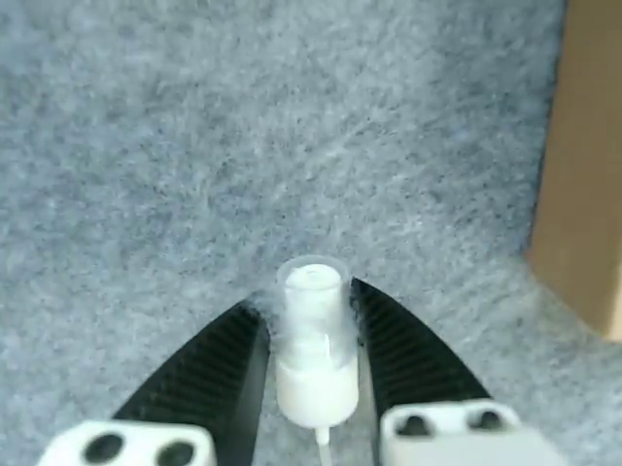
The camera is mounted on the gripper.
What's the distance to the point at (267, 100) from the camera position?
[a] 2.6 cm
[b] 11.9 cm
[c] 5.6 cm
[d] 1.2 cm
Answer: [b] 11.9 cm
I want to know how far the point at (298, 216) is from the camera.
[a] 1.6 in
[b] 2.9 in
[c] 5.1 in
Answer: [c] 5.1 in
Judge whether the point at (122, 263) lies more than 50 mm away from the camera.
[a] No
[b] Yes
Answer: [b] Yes
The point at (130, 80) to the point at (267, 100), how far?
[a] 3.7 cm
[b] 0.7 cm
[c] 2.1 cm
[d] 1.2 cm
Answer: [a] 3.7 cm
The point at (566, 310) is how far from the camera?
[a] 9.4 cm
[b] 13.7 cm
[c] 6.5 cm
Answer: [b] 13.7 cm
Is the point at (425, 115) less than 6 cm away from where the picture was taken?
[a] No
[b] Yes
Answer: [a] No
